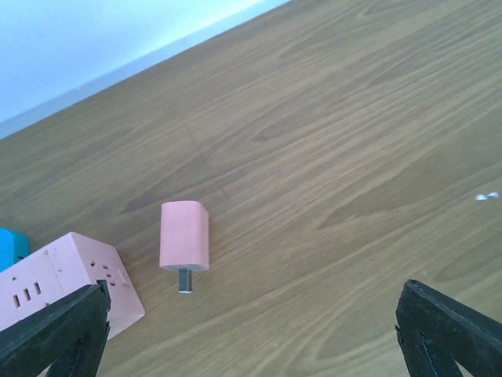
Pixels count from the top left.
[request] After a horizontal flip of this photo, the gripper would be on which side of the plug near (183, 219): left or right?
1) left 2) right
[reply] 1
[request] Placing cropped thumbnails of the pink block near (75, 261) and the plug side by side in their original left-to-right order, which would be at the right end, the pink block near (75, 261) or the plug?
1) the pink block 2) the plug
[reply] 2
